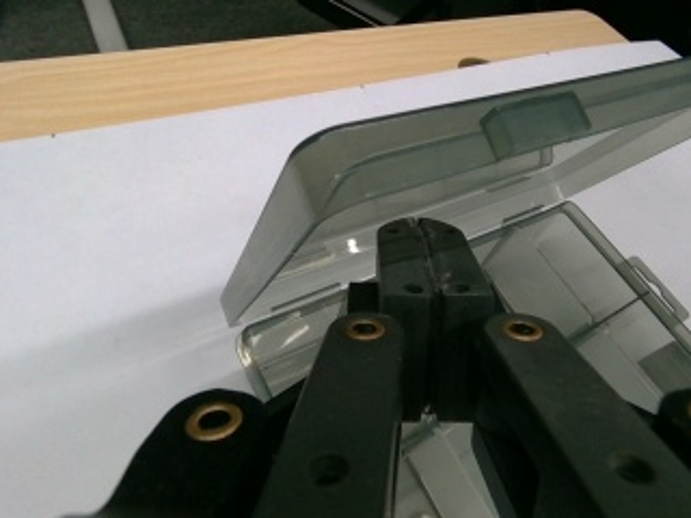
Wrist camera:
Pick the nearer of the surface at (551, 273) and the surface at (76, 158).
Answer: The surface at (551, 273)
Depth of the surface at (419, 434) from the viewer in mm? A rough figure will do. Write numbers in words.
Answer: One hundred seventy-nine millimetres
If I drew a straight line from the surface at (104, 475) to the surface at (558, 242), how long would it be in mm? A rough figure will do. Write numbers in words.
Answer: Two hundred thirty-nine millimetres
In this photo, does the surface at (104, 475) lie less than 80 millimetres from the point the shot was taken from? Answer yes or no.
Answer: No
